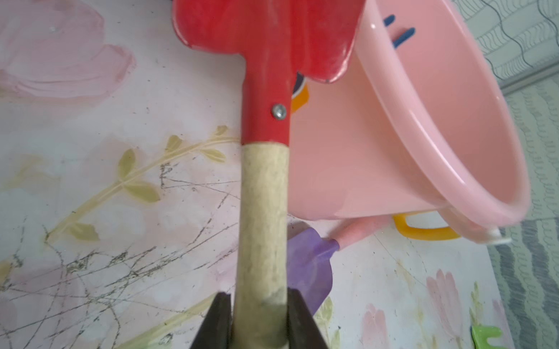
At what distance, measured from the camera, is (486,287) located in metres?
0.561

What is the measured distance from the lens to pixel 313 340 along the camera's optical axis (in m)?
0.070

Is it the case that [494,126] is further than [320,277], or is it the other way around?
[320,277]

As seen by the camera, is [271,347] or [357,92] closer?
[271,347]

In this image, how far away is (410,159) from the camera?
0.451ft

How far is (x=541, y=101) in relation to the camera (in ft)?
2.236

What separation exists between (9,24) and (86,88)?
6.8 cm

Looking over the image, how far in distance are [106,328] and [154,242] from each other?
6.2 cm

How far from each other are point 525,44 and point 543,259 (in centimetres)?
46.9

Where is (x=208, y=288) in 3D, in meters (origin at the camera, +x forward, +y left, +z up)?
(0.213, 0.064, -0.095)

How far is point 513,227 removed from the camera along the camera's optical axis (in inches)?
26.02

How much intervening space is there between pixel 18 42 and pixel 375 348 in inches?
18.33

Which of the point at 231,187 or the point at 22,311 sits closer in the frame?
the point at 22,311

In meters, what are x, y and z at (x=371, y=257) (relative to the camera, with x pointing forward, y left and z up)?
(0.361, -0.128, -0.110)

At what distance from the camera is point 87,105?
0.190 metres

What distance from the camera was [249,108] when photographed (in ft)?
0.270

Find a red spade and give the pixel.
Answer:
[271,14]

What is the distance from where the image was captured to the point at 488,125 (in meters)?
0.241
